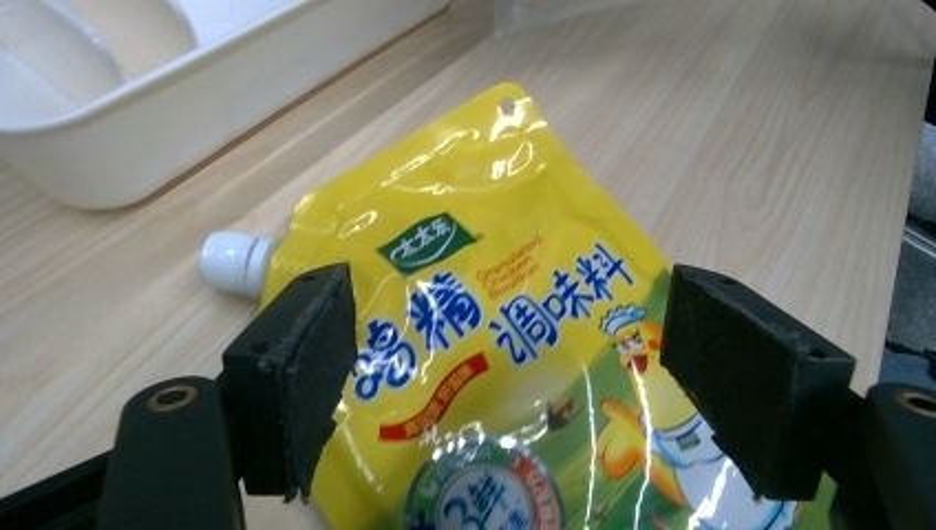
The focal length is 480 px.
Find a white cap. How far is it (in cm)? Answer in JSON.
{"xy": [235, 250], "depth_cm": 15.4}
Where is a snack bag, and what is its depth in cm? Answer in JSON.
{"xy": [522, 425], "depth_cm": 14.1}
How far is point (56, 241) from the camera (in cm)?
16.7
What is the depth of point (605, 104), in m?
0.248
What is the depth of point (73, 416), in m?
0.142
